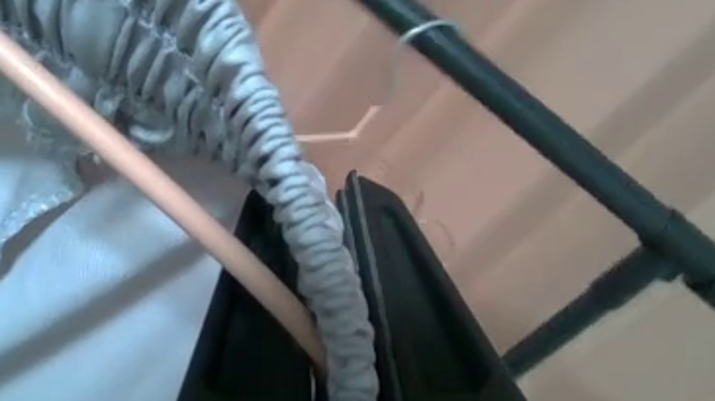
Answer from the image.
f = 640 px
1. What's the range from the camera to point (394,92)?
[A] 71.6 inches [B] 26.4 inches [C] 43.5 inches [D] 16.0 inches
B
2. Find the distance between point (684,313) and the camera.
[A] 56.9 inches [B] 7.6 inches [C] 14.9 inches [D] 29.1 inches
D
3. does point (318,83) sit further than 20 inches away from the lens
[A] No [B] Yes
B
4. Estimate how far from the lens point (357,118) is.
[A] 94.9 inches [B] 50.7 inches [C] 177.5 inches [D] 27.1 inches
D
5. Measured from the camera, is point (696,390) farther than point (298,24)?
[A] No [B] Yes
B
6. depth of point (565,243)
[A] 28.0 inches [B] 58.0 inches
A
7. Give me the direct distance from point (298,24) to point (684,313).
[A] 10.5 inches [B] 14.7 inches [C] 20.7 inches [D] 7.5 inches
C
